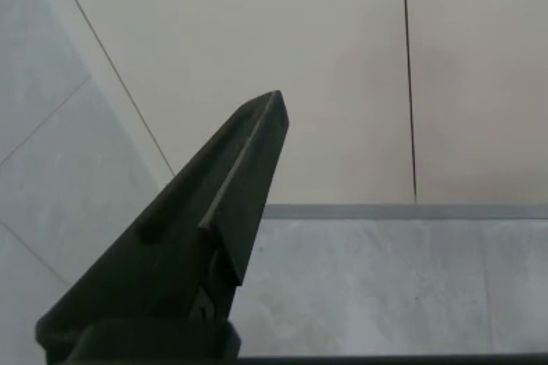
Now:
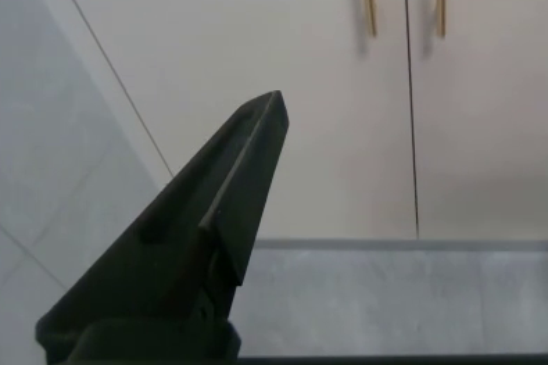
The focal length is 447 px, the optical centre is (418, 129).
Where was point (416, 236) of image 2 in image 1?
[414, 200]
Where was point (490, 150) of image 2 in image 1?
[494, 98]
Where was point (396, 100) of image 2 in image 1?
[390, 37]
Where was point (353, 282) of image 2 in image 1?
[346, 252]
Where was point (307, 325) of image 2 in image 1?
[297, 296]
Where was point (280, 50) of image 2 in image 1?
out of view
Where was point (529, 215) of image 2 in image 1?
[535, 175]
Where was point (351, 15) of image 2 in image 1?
out of view
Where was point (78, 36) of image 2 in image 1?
out of view
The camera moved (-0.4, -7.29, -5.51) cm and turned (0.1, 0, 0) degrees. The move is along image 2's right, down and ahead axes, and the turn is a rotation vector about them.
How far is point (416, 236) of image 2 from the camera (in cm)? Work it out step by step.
In image 1: (414, 200)
Lens distortion: small
Without the rotation = (414, 200) rotated by (-0.1, 0, 0) degrees = (414, 201)
Parallax in y = 201 − 236 = -35 px
Pixels from centre = 201 − 129 = 72 px
Depth = (focal length × move down − pixels from centre × move ahead) ÷ parallax = (447 × (-7.29) − 72 × (-5.51)) ÷ (-35) = (-3258.63 − (-396.72)) ÷ (-35) = -2861.91 ÷ (-35) = 81.8 cm
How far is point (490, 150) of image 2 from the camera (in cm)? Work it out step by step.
In image 1: (494, 98)
Lens distortion: small
Without the rotation = (494, 98) rotated by (-0.1, 0, 0) degrees = (494, 99)
Parallax in y = 99 − 150 = -51 px
Pixels from centre = 99 − 129 = -30 px
Depth = (focal length × move down − pixels from centre × move ahead) ÷ parallax = (447 × (-7.29) − (-30) × (-5.51)) ÷ (-51) = (-3258.63 − 165.3) ÷ (-51) = -3423.93 ÷ (-51) = 67.1 cm
